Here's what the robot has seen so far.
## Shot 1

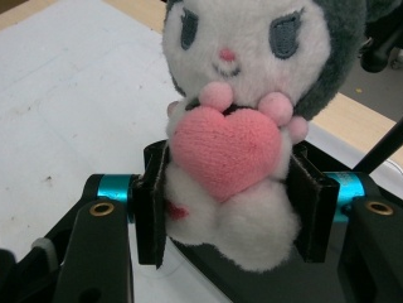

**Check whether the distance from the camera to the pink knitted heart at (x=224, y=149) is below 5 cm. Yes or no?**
No.

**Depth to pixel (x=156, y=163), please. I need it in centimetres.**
8.5

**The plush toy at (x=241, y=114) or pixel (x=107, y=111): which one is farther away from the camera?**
pixel (x=107, y=111)

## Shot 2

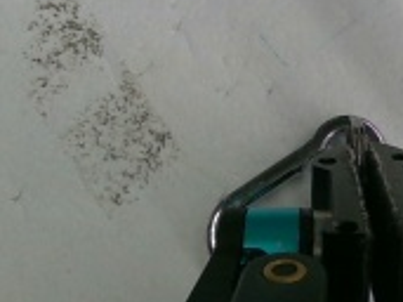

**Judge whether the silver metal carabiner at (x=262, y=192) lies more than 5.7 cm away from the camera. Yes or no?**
Yes.

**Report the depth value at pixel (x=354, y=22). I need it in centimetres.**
12.8

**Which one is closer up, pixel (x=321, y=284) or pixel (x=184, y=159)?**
pixel (x=321, y=284)

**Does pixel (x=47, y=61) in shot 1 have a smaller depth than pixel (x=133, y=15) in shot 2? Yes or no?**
No.

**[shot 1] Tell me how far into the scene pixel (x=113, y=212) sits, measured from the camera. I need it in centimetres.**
6.6

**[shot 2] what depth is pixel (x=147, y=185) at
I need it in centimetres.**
12.7

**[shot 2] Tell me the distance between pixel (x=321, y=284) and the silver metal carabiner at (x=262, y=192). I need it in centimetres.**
5.8

